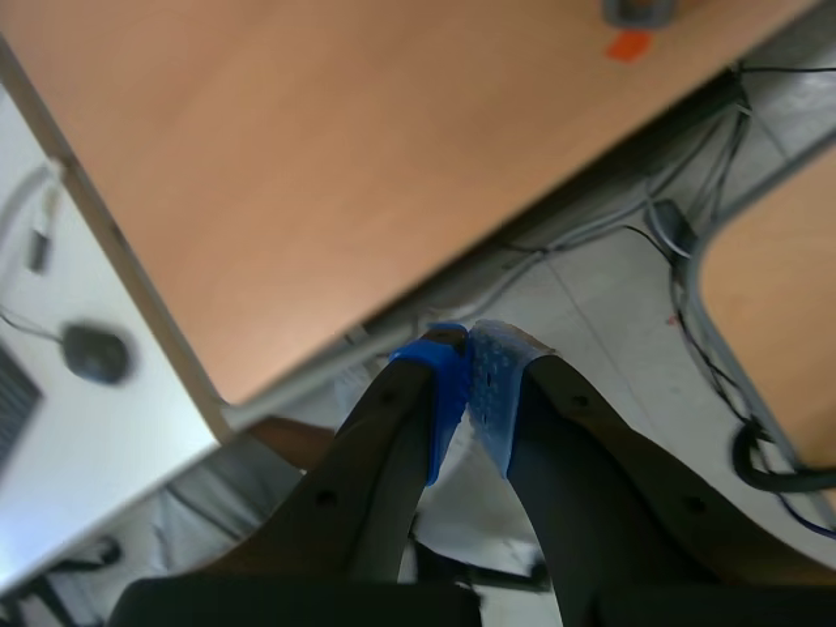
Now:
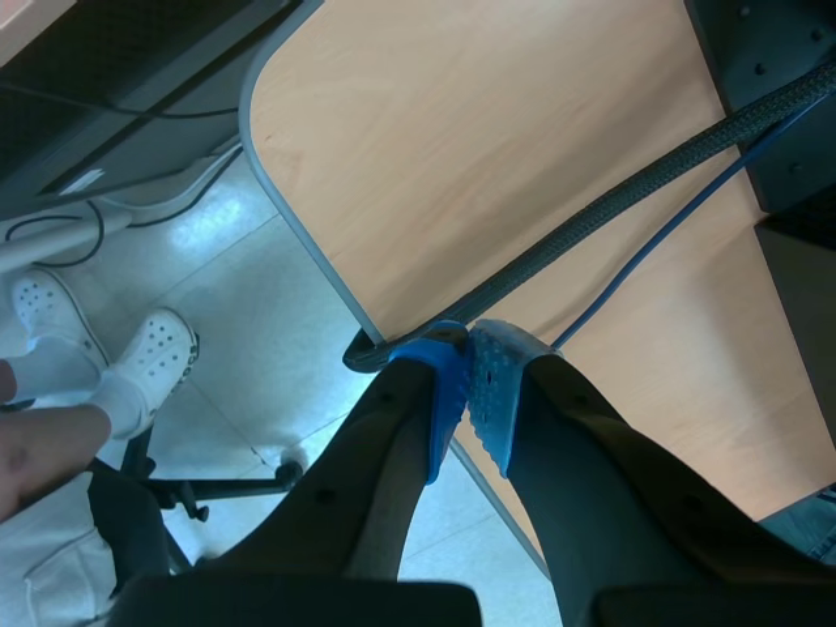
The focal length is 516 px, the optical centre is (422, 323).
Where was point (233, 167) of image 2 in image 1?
[526, 279]
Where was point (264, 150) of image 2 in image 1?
[708, 293]
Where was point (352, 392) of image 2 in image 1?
hidden
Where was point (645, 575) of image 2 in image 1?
on the gripper
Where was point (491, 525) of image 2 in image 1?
out of view
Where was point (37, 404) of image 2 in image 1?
hidden
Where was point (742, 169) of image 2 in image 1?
out of view
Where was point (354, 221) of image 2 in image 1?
[787, 355]
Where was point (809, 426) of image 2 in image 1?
out of view
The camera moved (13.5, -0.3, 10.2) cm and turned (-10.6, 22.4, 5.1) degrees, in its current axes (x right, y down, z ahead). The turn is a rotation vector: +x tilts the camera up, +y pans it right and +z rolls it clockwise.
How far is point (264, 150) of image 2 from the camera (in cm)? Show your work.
In image 1: (708, 293)
Lens distortion: small
With the camera's turn undone = (708, 293) rotated by (10.6, -22.4, -5.1) degrees = (479, 189)
Disparity in x = 479 - 264 = 215 px
Pixels from centre = 479 - 422 = 57 px
Depth = (focal length · move right - pixels from centre · move ahead) / disparity = (516 · 13.5 - 57 · 10.2) / 215 = (6966 - 581.4) / 215 = 6384.6 / 215 = 29.7 cm
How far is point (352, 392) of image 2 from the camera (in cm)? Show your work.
In image 1: hidden, so can't triangulate
Depth by eye ≈ 115.1 cm
